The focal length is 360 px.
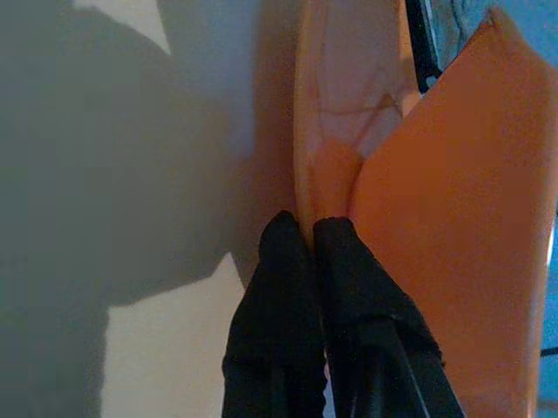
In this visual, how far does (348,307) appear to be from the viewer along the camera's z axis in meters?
0.062

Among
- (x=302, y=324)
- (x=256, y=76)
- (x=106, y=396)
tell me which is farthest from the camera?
(x=256, y=76)

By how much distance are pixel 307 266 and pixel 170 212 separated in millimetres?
33

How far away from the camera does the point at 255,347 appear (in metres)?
0.064

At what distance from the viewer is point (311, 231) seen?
0.293ft

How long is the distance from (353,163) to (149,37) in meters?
0.085

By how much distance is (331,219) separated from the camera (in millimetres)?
87

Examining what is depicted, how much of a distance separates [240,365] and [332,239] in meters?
0.032

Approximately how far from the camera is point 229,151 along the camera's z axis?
0.315 feet

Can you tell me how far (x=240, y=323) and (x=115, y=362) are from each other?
0.039 meters

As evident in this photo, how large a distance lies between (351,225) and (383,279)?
0.019 meters

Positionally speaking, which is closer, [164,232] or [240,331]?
[240,331]

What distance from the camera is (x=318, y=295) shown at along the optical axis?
6.9cm

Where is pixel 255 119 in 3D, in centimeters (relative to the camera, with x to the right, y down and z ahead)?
(-0.8, -2.6, 10.3)

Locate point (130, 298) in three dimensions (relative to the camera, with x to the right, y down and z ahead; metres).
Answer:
(-0.035, 0.020, 0.081)

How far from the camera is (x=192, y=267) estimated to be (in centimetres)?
8.9

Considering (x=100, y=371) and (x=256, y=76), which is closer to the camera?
(x=100, y=371)

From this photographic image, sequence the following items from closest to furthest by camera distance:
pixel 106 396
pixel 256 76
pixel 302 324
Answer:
pixel 302 324 < pixel 106 396 < pixel 256 76

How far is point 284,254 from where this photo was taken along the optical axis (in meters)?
0.073

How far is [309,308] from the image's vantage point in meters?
0.063

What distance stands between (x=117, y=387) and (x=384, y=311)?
63 millimetres

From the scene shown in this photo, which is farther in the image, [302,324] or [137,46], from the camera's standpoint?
[137,46]

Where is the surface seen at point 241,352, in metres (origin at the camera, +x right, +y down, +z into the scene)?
(-0.007, 0.025, 0.063)
